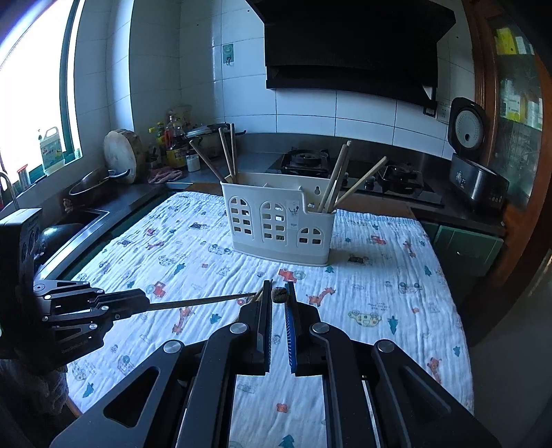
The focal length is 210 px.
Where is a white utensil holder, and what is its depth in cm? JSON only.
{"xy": [275, 221], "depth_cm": 34.9}
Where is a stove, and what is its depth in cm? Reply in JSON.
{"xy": [399, 181], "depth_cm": 78.3}
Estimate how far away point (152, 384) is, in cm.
5.0
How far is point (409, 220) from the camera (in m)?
0.505
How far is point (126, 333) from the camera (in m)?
0.248
